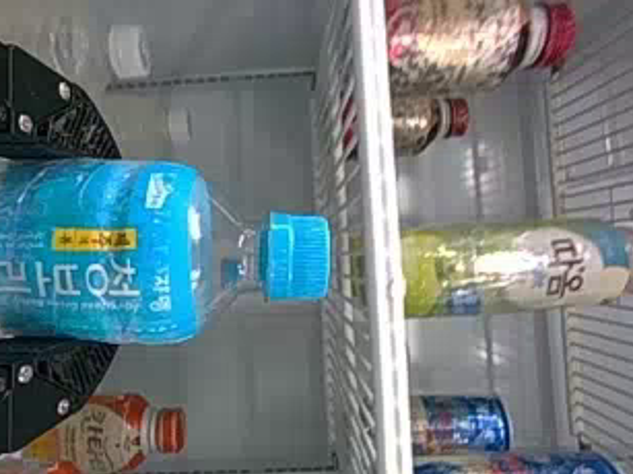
After rotating the image a quarter turn to the right, would the blue-capped bottle at pixel (93, 250) sit below or above the blue cap at pixel (295, 238)?
above

Suppose wrapping paper unrolled sideways across the frame reached the blue-capped bottle at pixel (93, 250) first and the blue cap at pixel (295, 238) second. Which edge, right or left, did it start at?
left

